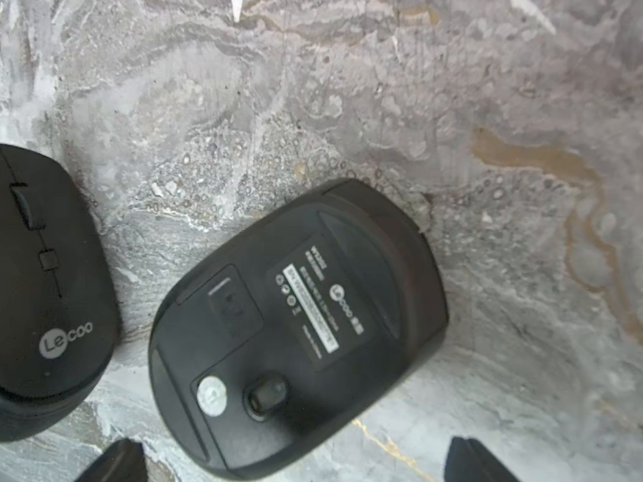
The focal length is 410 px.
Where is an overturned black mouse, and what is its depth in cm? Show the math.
Pixel: (298, 327)
Opposite edges: (165, 424), (422, 232)
Apparent size = √((422 - 165)² + (424 - 232)²) = 321 px
Physical size ≈ 9.1 cm
Depth = focal length · physical size / apparent size = 410 · 9.1 / 321 = 11.6 cm
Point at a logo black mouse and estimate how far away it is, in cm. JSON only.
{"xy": [16, 291], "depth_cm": 13.6}
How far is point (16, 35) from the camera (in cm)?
17.4
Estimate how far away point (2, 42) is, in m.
0.178
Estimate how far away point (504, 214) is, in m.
0.108
